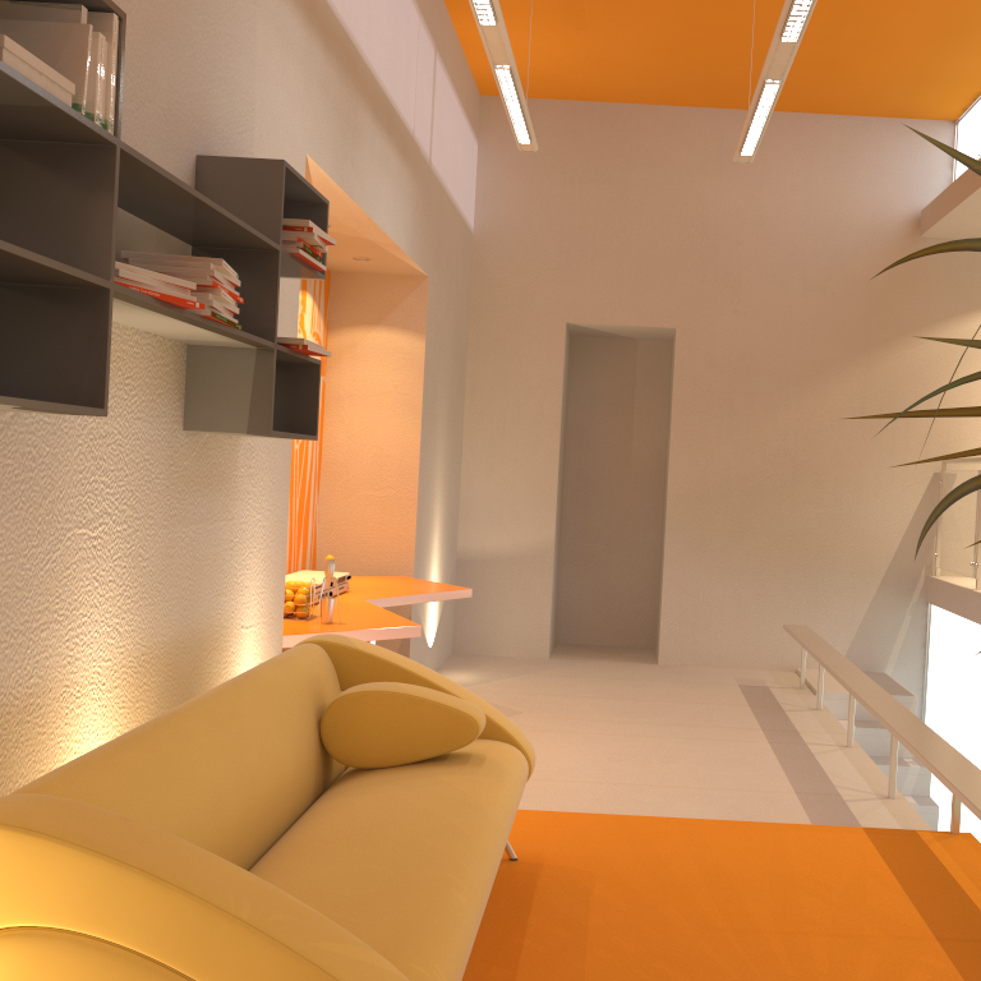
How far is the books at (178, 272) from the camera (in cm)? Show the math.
Endpoints: (128, 262), (228, 274)
Real span ~ 24.9 cm
Apparent span = sqrt((228 - 128)**2 + (274 - 262)**2) = 101 px
Focal length ~ 1130 px
Distance = focal length * real span / apparent span = 1130 * 24.9 / 101 = 278.6 cm
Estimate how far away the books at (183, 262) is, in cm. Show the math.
Endpoints: (121, 252), (237, 272)
Real span ~ 29.2 cm
Apparent span = sqrt((237 - 121)**2 + (272 - 252)**2) = 118 px
Distance = focal length * real span / apparent span = 1130 * 29.2 / 118 = 279.6 cm
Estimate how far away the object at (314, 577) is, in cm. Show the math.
Endpoints: (285, 575), (350, 578)
Real span ~ 33.2 cm
Apparent span = sqrt((350 - 285)**2 + (578 - 575)**2) = 65 px
Distance = focal length * real span / apparent span = 1130 * 33.2 / 65 = 577.2 cm
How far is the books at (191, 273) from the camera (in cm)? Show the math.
Endpoints: (130, 260), (240, 281)
Real span ~ 27.9 cm
Apparent span = sqrt((240 - 130)**2 + (281 - 260)**2) = 112 px
Distance = focal length * real span / apparent span = 1130 * 27.9 / 112 = 281.5 cm
